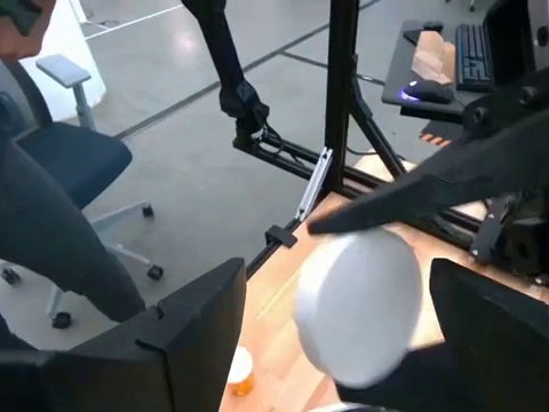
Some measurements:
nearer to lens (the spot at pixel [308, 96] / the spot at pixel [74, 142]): The spot at pixel [74, 142].
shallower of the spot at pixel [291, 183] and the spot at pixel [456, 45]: The spot at pixel [456, 45].
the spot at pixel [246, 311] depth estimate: 0.61 m.
